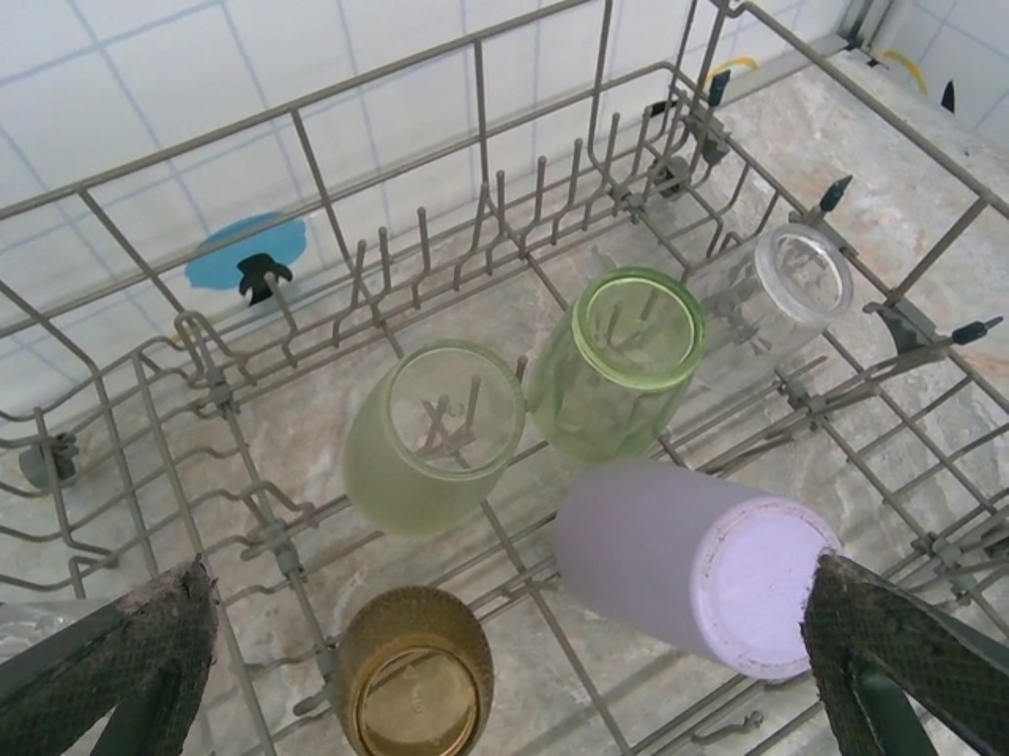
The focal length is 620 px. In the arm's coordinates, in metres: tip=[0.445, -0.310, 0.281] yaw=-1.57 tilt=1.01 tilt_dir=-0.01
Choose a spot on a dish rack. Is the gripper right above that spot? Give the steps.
Dish rack: at (169, 471)
Where the gripper would land: (509, 696)
Gap right in the image: about -0.198 m
Gap up in the image: about 0.117 m
Image right, in the arm's axes = (cos(yaw), sin(yaw)) = (cos(-1.57), sin(-1.57)) = (0.001, -1.000)
Image up, in the arm's axes = (-sin(yaw), cos(yaw)) = (1.000, 0.001)
Move = gap right * image right + gap up * image up = -0.198 * (0.001, -1.000) + 0.117 * (1.000, 0.001) = (0.117, 0.198) m
Goal = tip + move = (0.445, -0.310) + (0.117, 0.198) = (0.562, -0.112) m
Distance to move = sqrt(0.117^2 + 0.198^2) = 0.230 m
Lined up (within 0.02 m)? 0.230 >= 0.02, so no
